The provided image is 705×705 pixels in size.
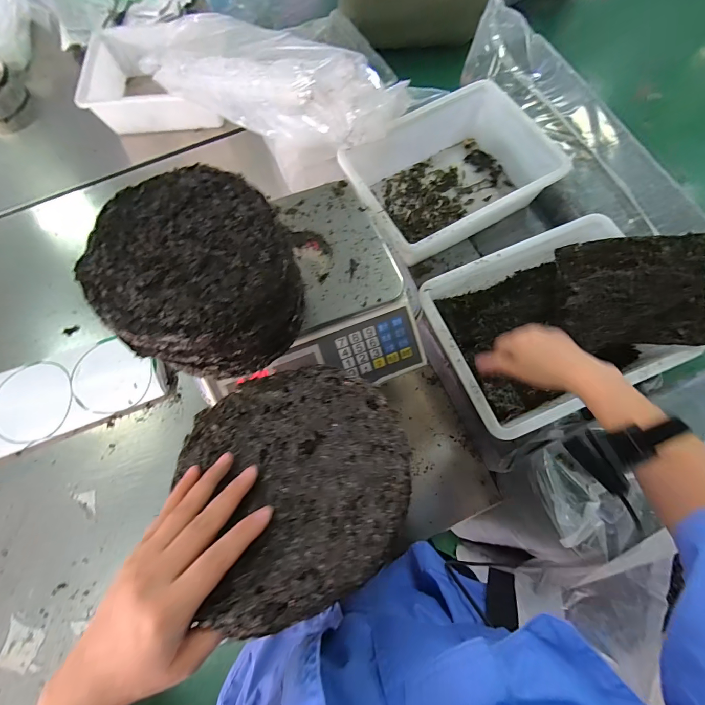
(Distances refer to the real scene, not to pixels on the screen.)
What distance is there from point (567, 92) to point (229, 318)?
890mm

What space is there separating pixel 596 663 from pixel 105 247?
1.615 ft

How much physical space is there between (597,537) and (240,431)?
49.4 cm

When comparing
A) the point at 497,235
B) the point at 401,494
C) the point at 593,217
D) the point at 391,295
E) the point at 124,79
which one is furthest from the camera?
the point at 124,79

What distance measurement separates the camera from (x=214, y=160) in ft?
3.17

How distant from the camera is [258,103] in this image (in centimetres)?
67.1

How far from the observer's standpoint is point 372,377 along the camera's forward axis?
543mm

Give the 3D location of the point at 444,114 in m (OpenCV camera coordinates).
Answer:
(0.197, -0.509, 0.752)

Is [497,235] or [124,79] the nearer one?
[497,235]

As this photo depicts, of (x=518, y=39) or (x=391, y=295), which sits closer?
(x=391, y=295)

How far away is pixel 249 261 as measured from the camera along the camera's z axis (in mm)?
351

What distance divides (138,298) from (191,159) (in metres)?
0.80

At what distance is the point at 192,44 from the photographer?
934mm

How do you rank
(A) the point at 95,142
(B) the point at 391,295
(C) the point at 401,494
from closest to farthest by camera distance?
1. (C) the point at 401,494
2. (B) the point at 391,295
3. (A) the point at 95,142

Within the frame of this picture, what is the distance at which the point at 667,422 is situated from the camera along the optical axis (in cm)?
32.7

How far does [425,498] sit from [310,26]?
161.3 cm

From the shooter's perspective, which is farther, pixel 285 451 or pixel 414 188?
pixel 414 188

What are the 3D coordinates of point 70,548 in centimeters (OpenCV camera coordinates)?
(-52.2, 36.4, 65.3)

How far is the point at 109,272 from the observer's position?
0.35m

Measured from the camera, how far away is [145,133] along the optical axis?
99.3cm

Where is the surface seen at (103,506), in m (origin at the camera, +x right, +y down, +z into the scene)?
(-0.483, 0.299, 0.683)

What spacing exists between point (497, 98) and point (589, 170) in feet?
0.78

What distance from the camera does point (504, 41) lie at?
786mm
